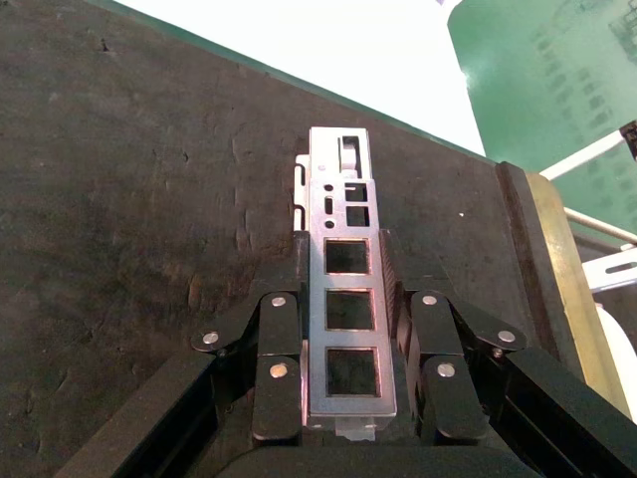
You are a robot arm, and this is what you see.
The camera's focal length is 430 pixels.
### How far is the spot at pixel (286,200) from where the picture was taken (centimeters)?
23.3 cm

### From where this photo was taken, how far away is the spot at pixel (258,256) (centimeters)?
21.0 cm

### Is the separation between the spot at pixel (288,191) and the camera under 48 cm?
yes

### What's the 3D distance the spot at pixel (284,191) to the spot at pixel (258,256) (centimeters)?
4.3 cm

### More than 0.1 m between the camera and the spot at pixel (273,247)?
yes

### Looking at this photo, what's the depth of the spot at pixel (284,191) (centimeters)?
23.4 cm

